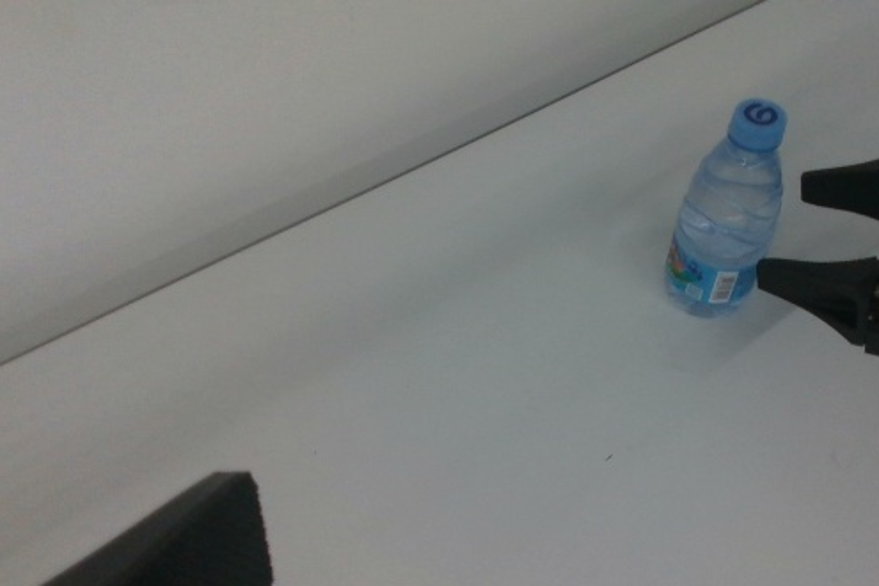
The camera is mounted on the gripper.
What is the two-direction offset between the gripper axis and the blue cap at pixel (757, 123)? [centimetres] Shift it 11.6 centimeters right and 0.5 centimeters up.
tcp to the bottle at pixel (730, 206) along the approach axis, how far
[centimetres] 38.6 centimeters along the approach axis.
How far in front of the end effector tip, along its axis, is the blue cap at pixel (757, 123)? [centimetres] 36.5 centimeters ahead.
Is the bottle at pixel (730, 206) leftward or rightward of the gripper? I'd say right.
